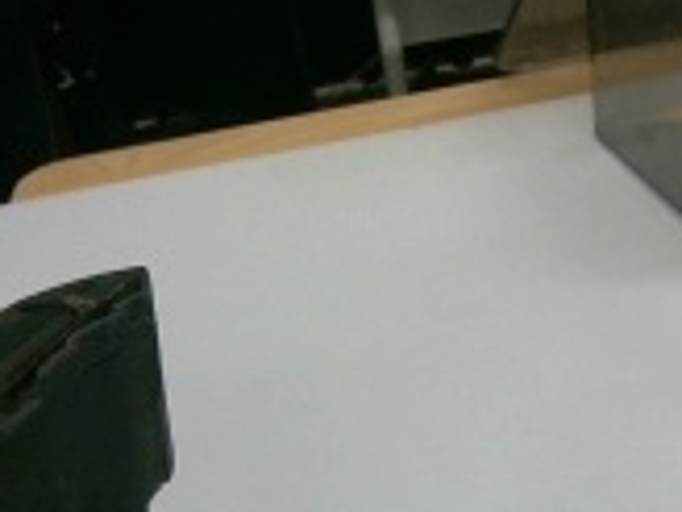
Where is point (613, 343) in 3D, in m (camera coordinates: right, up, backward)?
(0.084, -0.027, -0.270)

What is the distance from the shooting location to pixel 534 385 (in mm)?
261

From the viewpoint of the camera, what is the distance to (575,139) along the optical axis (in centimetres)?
40.3

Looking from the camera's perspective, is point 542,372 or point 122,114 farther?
point 122,114

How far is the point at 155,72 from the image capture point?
6.452ft

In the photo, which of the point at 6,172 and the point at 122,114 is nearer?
the point at 6,172

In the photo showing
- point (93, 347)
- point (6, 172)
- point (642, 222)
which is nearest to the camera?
point (93, 347)

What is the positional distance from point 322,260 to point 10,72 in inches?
46.33

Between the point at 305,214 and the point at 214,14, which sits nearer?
the point at 305,214

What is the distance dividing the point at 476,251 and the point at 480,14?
61.49 inches

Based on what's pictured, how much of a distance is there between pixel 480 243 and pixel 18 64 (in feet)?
3.966

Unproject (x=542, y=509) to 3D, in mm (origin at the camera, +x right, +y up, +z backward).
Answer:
(50, -64, -220)

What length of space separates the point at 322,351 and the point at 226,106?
1644 millimetres

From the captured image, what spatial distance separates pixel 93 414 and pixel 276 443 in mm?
182

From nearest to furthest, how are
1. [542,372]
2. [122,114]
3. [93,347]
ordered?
[93,347] < [542,372] < [122,114]

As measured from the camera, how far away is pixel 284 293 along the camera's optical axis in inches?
13.11

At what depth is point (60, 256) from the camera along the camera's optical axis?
0.390m

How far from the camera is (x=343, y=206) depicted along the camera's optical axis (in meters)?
0.385

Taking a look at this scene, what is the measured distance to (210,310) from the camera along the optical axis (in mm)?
333

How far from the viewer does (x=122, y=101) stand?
2.052 metres

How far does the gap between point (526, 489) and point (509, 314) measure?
79 mm

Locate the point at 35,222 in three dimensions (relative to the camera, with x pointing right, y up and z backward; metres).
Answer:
(-0.127, 0.014, -0.420)

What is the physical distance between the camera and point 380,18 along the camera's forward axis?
1.705m
